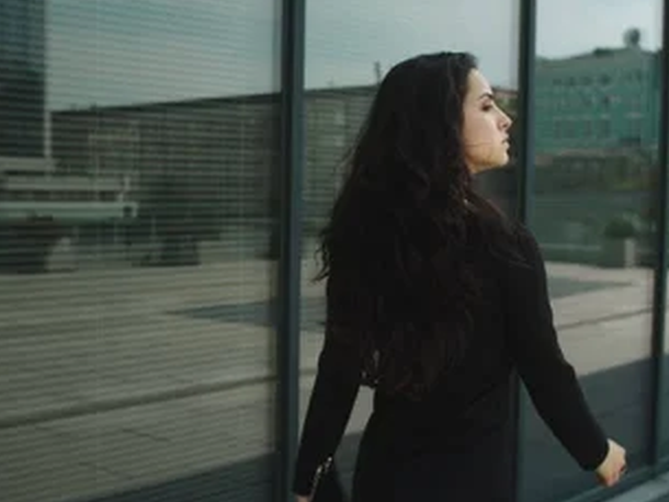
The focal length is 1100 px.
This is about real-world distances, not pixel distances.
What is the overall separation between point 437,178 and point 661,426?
15.5ft

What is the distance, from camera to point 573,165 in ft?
18.0

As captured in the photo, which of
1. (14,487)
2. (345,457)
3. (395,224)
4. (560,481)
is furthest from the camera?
(560,481)

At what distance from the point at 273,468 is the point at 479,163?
6.37ft

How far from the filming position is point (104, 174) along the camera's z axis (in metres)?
3.25

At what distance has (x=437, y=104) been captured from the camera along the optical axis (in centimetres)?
224

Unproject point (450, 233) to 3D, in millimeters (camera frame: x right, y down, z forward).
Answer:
(233, -35, 2200)

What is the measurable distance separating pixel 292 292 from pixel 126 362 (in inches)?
29.7

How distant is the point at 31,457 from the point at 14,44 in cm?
115

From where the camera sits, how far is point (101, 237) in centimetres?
325

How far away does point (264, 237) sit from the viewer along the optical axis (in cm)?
386

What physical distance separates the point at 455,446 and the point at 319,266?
1795 millimetres

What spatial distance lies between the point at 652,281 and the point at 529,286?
14.2 feet

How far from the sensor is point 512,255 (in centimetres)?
225

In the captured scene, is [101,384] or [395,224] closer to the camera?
[395,224]

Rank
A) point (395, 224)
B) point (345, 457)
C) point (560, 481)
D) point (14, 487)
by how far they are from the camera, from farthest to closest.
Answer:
point (560, 481), point (345, 457), point (14, 487), point (395, 224)

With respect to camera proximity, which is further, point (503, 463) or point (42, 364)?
point (42, 364)

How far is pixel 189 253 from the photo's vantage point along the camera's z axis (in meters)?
3.56

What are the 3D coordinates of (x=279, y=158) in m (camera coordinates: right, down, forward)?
(-0.19, -0.32, 3.90)

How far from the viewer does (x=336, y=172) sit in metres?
4.11

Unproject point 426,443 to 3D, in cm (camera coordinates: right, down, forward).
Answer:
(19, 40, 230)

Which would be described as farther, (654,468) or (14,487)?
(654,468)

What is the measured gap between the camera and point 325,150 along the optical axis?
408 centimetres
